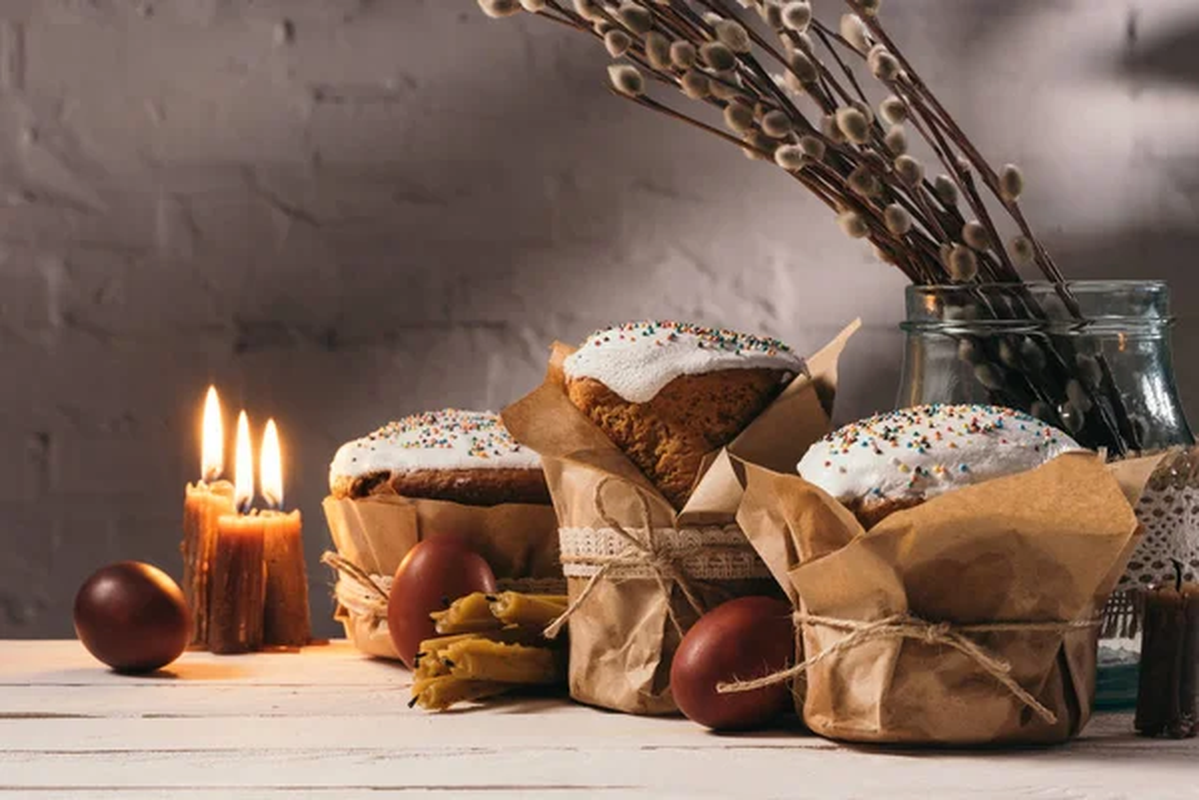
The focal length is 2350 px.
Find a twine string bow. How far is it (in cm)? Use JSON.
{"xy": [924, 637], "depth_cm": 100.7}
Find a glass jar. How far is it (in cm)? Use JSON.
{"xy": [1072, 393], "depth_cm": 113.5}
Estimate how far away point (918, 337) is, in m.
1.172
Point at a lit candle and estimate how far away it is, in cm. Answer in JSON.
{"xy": [204, 517], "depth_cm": 138.9}
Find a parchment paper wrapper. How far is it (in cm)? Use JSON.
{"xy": [954, 585], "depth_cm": 101.4}
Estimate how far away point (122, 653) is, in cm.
127.8
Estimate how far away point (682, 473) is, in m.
1.124
